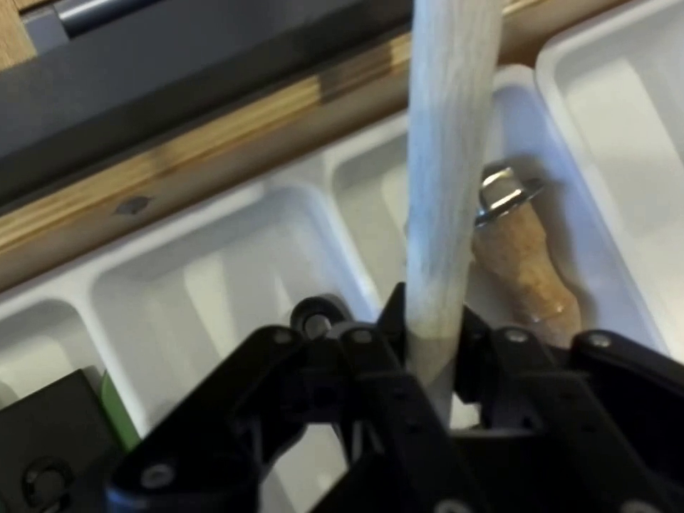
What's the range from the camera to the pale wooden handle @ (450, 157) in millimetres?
104
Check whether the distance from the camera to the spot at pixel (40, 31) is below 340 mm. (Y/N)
Y
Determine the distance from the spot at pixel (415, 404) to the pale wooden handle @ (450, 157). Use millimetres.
48
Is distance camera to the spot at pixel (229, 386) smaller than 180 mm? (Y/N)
Y
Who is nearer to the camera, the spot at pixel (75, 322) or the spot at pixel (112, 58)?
spot at pixel (112, 58)
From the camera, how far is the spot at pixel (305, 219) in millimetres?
214
